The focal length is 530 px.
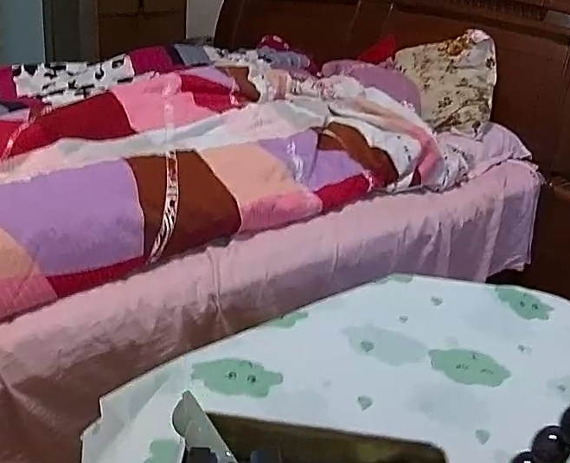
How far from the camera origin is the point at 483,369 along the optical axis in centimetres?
41.0

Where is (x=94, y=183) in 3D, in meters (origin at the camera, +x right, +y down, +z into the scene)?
(-0.297, -0.082, 0.805)

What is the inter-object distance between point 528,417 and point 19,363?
60.8cm

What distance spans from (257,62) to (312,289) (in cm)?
110.7

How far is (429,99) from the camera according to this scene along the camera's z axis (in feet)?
5.282

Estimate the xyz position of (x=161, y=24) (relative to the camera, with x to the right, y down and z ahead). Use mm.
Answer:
(-776, -1402, 3297)

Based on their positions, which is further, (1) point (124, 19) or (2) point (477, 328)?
(1) point (124, 19)

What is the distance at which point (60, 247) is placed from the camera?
0.721 m

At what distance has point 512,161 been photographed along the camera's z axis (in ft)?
5.061

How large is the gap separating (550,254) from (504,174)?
0.948 ft

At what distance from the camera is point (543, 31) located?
5.038ft

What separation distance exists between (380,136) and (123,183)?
0.693 metres

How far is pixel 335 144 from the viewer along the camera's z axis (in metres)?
1.217

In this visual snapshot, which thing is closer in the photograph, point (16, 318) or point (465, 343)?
point (465, 343)

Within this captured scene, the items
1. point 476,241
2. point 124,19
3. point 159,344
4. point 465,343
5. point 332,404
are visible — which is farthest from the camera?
point 124,19

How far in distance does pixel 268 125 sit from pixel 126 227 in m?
0.520

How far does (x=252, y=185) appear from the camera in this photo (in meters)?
0.985

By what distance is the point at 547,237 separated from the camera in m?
1.494

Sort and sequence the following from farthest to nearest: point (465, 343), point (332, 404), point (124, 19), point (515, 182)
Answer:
point (124, 19), point (515, 182), point (465, 343), point (332, 404)

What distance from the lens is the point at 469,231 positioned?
126.8cm

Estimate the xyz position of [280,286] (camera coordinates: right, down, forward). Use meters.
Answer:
(-0.007, 0.094, 0.907)

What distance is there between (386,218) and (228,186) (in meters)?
0.361

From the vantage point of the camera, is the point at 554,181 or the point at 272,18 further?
the point at 272,18
